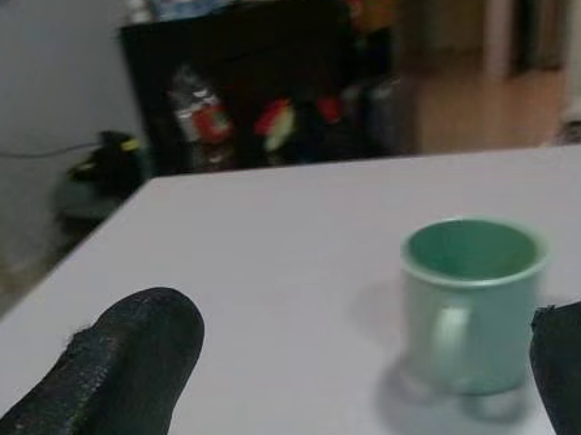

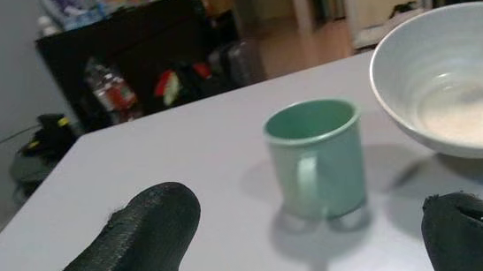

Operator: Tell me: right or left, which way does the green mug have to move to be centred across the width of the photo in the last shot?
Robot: left
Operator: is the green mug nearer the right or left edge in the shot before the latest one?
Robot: right
